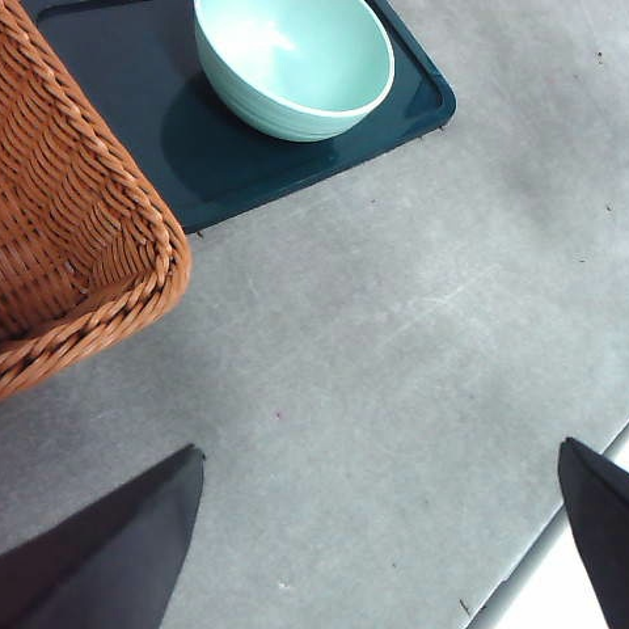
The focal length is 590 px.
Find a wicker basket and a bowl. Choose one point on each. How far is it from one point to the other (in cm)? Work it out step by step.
Wicker basket: pixel (92, 254), depth ≈ 27.7 cm
Bowl: pixel (302, 68), depth ≈ 40.6 cm
Difference across the image ≈ 16.1 cm
Depth difference = 40.6 − 27.7 = 12.9 cm
Total distance = √(difference across the image² + depth difference²) = √(16.1² + 12.9²) = 20.6 cm
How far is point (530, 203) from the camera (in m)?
0.47
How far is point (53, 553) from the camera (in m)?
0.08
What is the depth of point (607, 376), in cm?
43.1
